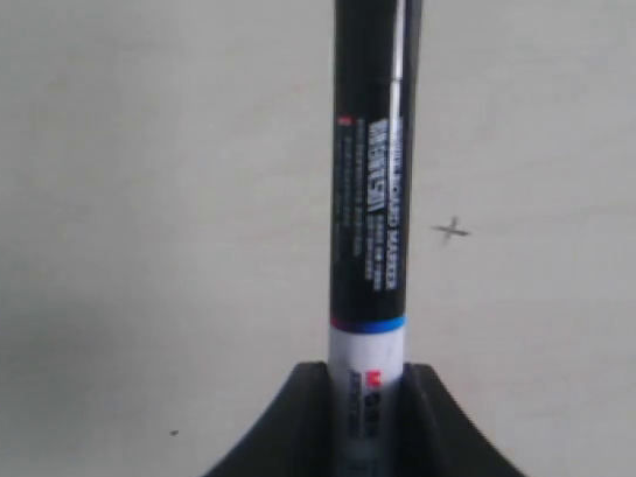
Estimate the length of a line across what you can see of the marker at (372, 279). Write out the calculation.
Physical span ≈ 1.3 cm
Endpoints: (330, 278), (405, 280)
Span in pixels = √((405 - 330)² + (280 - 278)²) = 75 px
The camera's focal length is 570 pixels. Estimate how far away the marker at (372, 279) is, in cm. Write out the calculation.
Depth = focal length · physical span / span in pixels = 570 · 1.3 / 75 = 9.9 cm
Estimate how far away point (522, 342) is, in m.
0.169
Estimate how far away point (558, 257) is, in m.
0.162
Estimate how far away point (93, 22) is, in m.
0.158
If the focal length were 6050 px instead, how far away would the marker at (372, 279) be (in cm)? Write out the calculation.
Depth = focal length · physical span / span in pixels = 6050 · 1.3 / 75 = 104.9 cm
